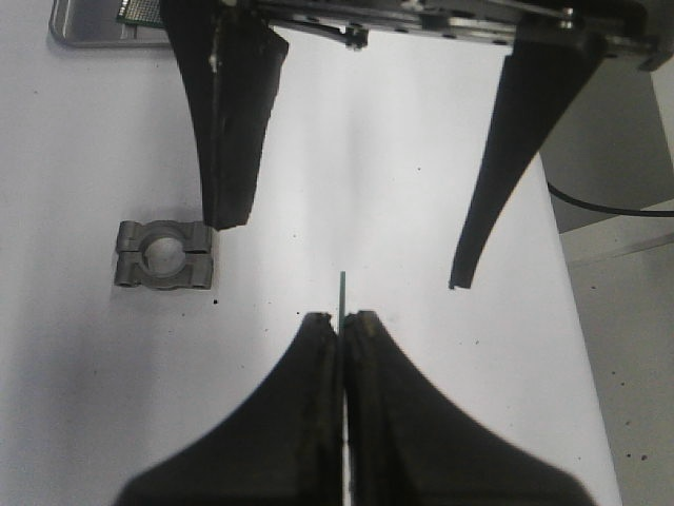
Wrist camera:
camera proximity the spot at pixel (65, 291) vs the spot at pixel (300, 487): spot at pixel (300, 487)
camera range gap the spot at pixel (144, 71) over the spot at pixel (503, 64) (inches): 8.8
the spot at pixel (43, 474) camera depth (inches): 10.4
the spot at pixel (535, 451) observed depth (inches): 11.0
